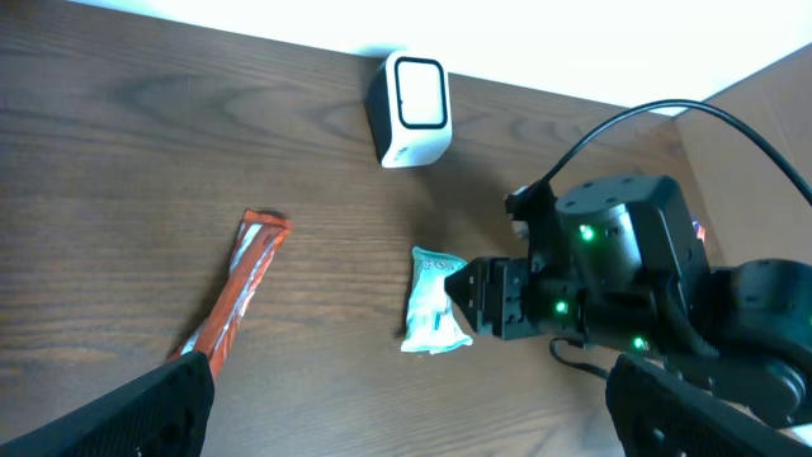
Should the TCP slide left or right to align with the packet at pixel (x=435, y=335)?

Right

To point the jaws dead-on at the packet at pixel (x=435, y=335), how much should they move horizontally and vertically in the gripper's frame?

Right by 3.0 cm, then down by 24.1 cm

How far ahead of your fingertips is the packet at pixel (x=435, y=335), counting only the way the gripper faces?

~29.5 cm

